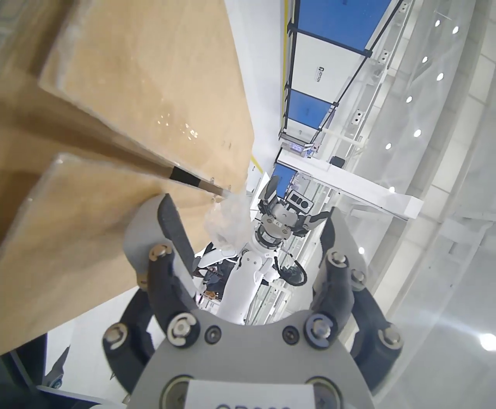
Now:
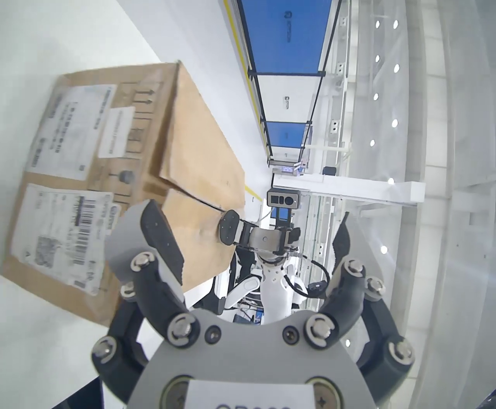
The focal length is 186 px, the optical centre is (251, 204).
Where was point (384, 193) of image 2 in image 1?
[382, 200]
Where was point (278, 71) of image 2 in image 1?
[322, 34]
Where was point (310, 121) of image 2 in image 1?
[336, 103]
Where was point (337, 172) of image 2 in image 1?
[344, 166]
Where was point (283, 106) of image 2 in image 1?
[315, 77]
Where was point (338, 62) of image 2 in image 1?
[385, 49]
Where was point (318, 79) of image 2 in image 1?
[361, 59]
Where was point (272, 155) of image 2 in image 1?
[285, 128]
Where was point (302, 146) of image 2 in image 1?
[319, 128]
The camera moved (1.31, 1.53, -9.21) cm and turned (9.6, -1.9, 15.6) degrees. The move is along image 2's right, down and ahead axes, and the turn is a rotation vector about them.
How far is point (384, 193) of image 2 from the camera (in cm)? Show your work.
Match in image 1: (382, 200)
Lens distortion: small
Corrected for the turn = (382, 200) rotated by (-9.6, 1.9, -15.6) degrees = (389, 194)
Parallax in x = 389 − 384 = 5 px, too small to triangulate
Depth by eye ≈ 512.0 cm
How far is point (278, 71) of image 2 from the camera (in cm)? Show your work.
Match in image 1: (322, 34)
Lens distortion: too large to triangulate
Depth by eye ≈ 258.1 cm
